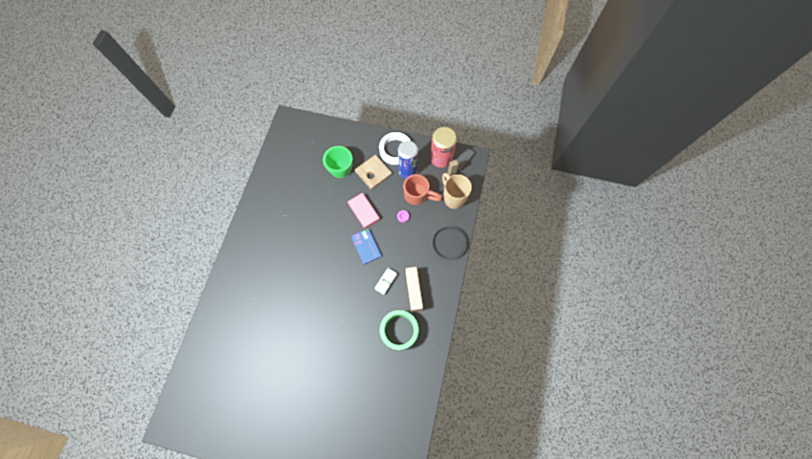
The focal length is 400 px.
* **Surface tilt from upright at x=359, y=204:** 90 deg
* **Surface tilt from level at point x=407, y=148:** 0 deg
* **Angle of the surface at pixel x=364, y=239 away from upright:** 90 deg
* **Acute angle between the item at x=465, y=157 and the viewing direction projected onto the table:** 39 deg
